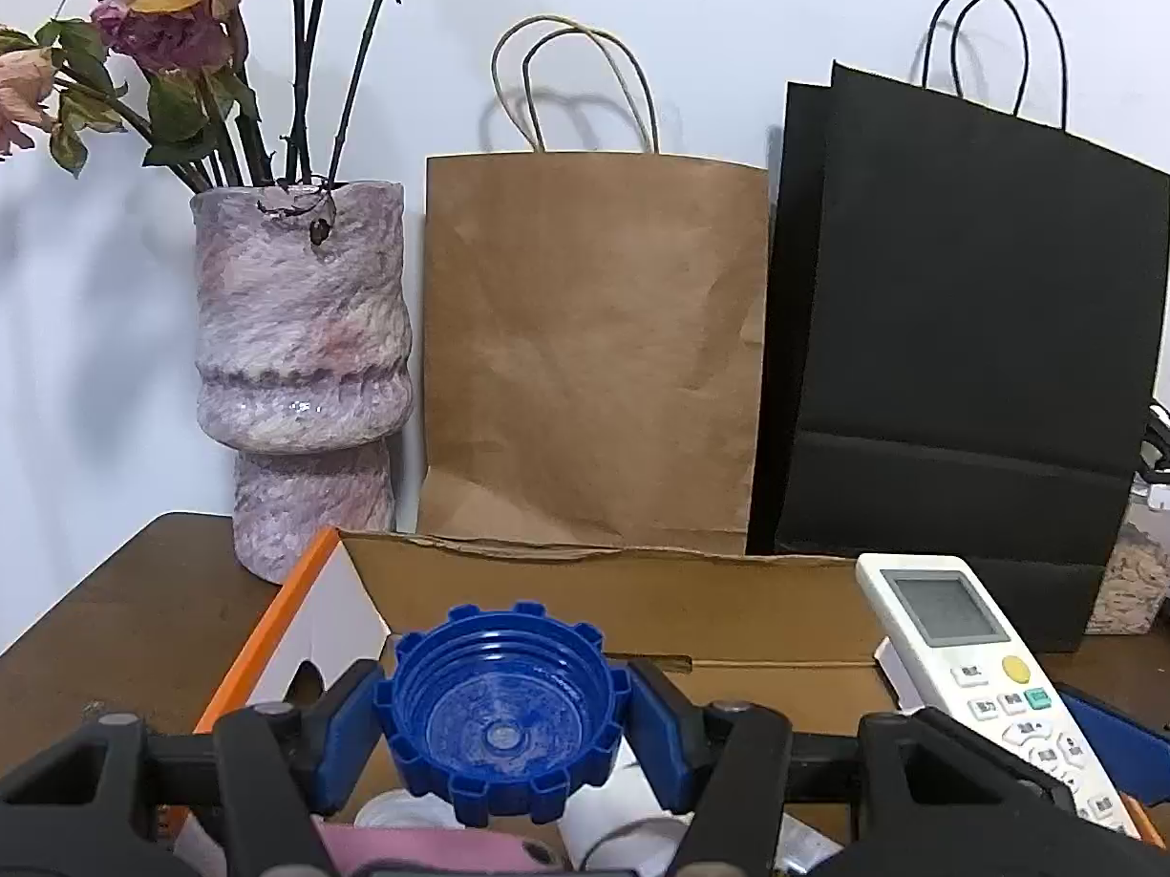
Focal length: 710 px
Q1. Using the round blue-rimmed lid as the origin, is the black paper bag @ column 967, row 266 up or down along the image's vertical axis?
A1. up

Q2. Looking at this image, is the round blue-rimmed lid too wide for a gripper whose fingers open to 7 cm? Return a boolean.
A2. false

Q3. If you use the round blue-rimmed lid as a reference, is the black paper bag @ column 967, row 266 on the left or the right in the photo?
A3. right

